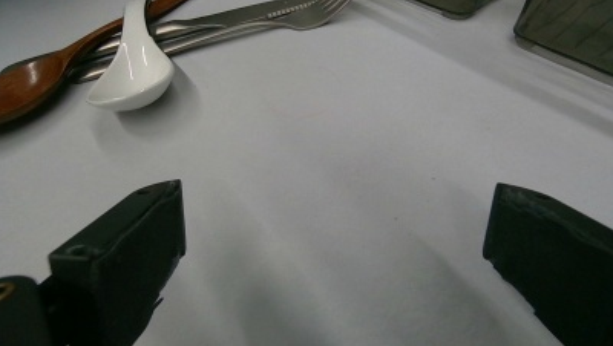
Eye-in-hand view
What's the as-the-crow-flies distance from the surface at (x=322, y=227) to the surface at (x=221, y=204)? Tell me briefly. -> It comes to 4.2cm.
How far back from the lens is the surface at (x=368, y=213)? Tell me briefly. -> About 12.4cm.
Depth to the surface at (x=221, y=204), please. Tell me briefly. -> 13.3cm from the camera.
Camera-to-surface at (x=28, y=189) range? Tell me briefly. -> It's 14.8cm away.
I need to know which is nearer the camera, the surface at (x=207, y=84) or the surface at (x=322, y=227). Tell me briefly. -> The surface at (x=322, y=227).
